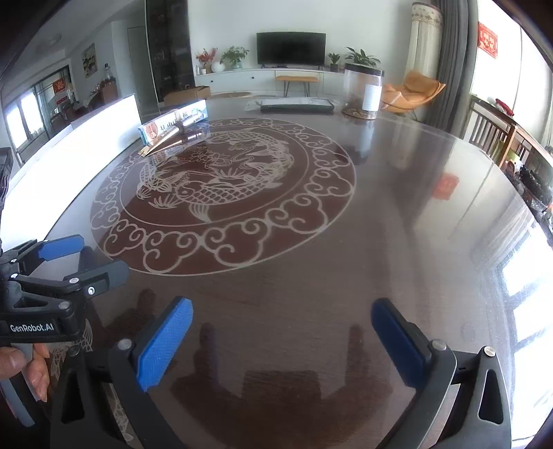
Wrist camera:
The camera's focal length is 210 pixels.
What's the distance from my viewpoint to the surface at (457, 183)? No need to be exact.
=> around 24 cm
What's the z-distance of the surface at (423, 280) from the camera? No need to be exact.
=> around 14 cm
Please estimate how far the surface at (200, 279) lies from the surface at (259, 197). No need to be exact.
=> around 10 cm
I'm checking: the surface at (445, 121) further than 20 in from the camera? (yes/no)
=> yes
